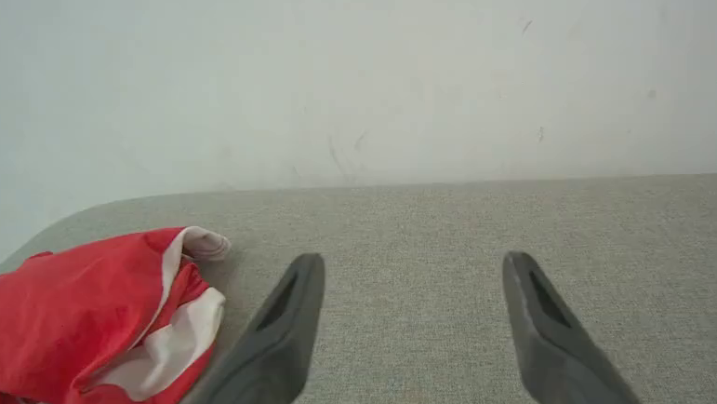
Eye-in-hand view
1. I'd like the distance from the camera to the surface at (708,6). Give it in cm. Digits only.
43.0
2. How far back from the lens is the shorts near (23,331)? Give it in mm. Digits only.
263
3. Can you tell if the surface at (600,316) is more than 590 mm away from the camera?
No.
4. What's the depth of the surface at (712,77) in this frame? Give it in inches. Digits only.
18.5
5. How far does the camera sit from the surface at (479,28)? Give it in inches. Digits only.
19.2
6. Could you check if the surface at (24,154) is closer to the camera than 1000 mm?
Yes.
